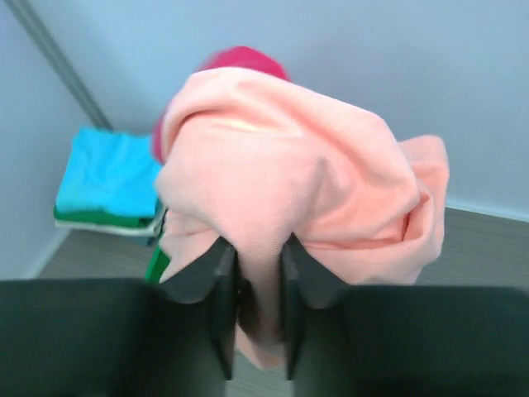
Relative to my gripper, is the salmon-orange t-shirt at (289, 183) on the left or the right? Tell me briefly.

Right for the salmon-orange t-shirt.

